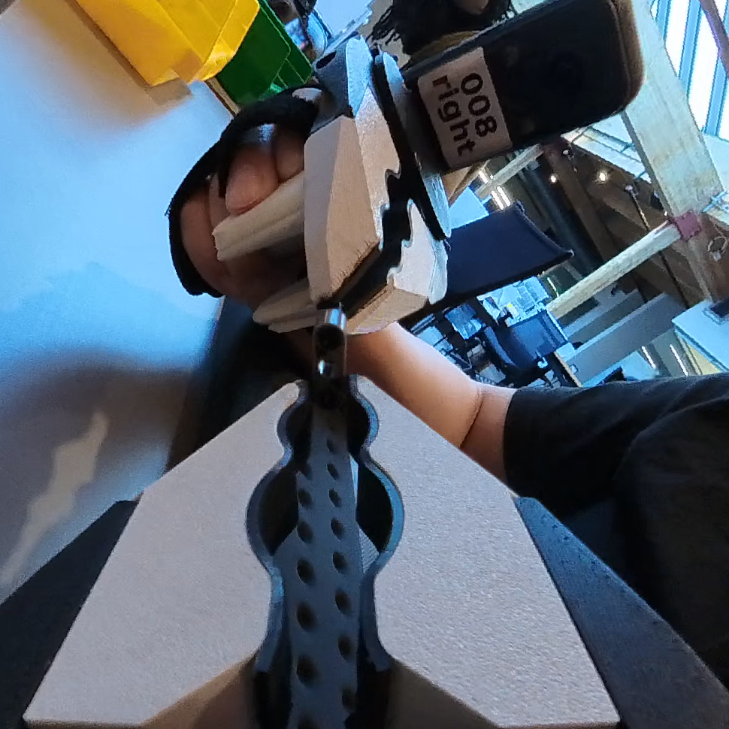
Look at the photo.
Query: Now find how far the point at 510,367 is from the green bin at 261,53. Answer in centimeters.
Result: Approx. 409.9 cm.
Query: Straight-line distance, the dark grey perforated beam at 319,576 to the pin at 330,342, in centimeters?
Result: Approx. 12.7 cm.
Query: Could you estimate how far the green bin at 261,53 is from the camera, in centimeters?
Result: Approx. 85.7 cm.
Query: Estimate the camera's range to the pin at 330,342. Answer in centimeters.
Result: Approx. 14.5 cm.
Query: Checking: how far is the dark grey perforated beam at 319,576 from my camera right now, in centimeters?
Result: Approx. 23.3 cm.
